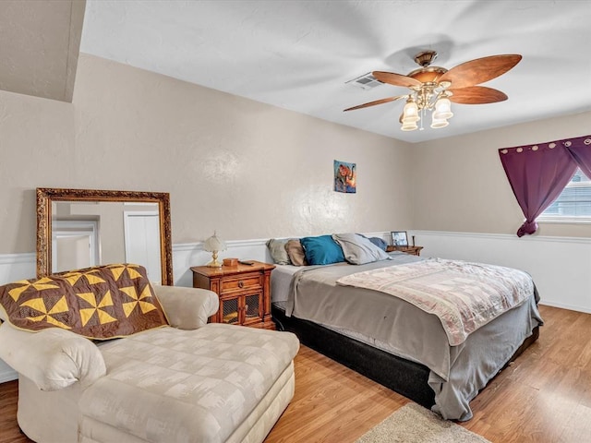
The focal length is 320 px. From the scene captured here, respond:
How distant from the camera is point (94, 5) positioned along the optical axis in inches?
72.5

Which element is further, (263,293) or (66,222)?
(263,293)

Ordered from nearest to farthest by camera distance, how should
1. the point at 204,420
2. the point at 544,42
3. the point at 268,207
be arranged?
the point at 204,420, the point at 544,42, the point at 268,207

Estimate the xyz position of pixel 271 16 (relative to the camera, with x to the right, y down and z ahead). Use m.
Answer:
(-0.14, -1.24, 1.93)

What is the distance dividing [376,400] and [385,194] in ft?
11.1

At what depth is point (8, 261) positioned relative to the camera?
219 cm

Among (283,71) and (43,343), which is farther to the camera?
(283,71)

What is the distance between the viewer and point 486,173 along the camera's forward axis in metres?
4.50

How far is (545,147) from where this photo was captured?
155 inches

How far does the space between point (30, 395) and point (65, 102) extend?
6.32 feet

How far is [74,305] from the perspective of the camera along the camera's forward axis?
5.87 ft

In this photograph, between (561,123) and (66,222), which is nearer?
(66,222)

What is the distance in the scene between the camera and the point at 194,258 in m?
2.97

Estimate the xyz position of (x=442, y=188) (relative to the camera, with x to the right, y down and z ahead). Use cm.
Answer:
(230, -51, 501)

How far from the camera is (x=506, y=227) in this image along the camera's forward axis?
4.36 metres

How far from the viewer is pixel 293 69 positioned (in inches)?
104

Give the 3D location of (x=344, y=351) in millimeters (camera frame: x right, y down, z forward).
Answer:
(380, 998, 2475)

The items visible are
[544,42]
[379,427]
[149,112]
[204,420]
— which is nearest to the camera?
[204,420]

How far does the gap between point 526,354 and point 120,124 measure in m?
3.82

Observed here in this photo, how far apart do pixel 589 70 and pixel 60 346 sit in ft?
13.4

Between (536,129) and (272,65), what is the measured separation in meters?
3.53

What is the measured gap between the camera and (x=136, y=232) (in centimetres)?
261

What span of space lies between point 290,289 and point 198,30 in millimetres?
2137
